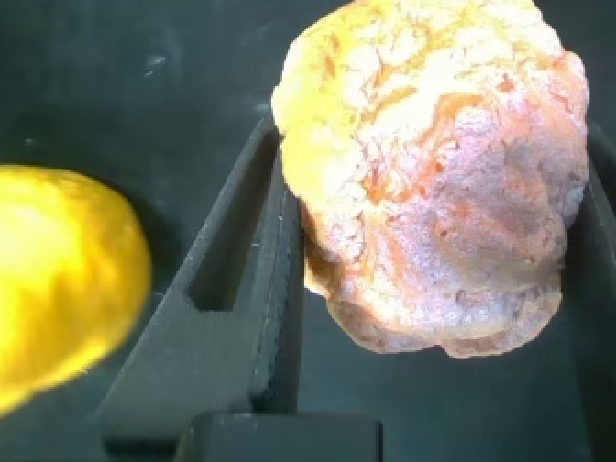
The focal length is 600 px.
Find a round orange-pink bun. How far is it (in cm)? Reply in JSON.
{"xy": [431, 98], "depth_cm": 8.7}
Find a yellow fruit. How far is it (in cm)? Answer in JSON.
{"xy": [11, 274], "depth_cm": 15.1}
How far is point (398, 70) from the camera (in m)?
0.091
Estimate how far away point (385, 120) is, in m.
0.088
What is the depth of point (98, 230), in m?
0.174
